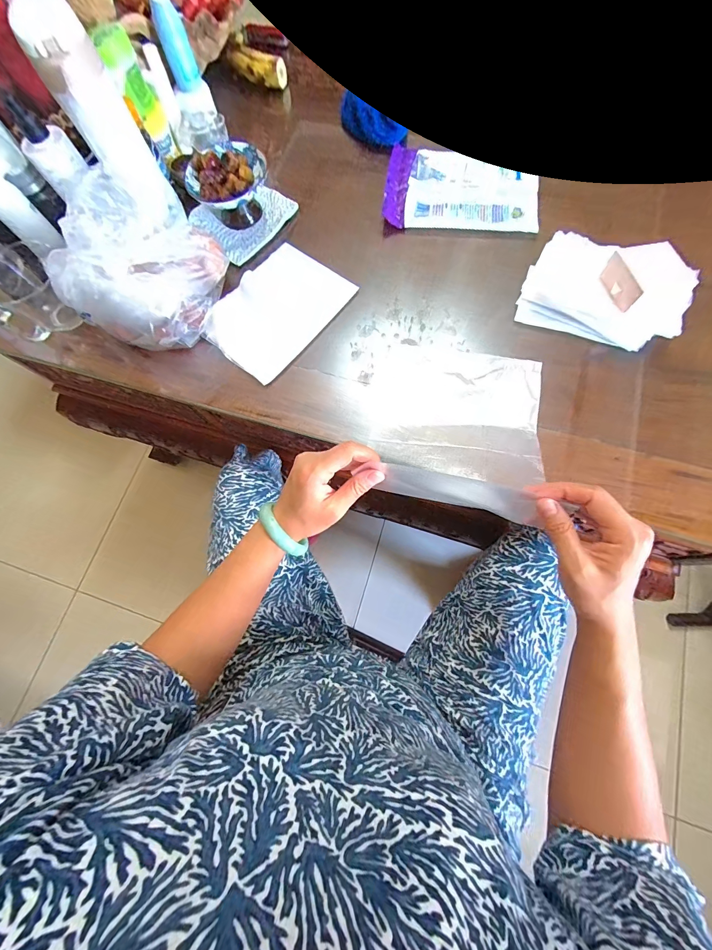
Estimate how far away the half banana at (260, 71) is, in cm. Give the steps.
Endpoints: (226, 58), (287, 76)
Physical span ≈ 11.4 cm
Apparent span = √((287 − 226)² + (76 − 58)²) = 64 px
Focal length ≈ 340 px
Distance from the camera = focal length × physical span / apparent span = 340 × 11.4 / 64 = 60.6 cm
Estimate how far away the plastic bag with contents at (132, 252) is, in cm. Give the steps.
Endpoints: (60, 223), (207, 318)
Physical span ≈ 22.2 cm
Apparent span = √((207 − 60)² + (318 − 223)²) = 175 px
Distance from the camera = focal length × physical span / apparent span = 340 × 22.2 / 175 = 43.1 cm
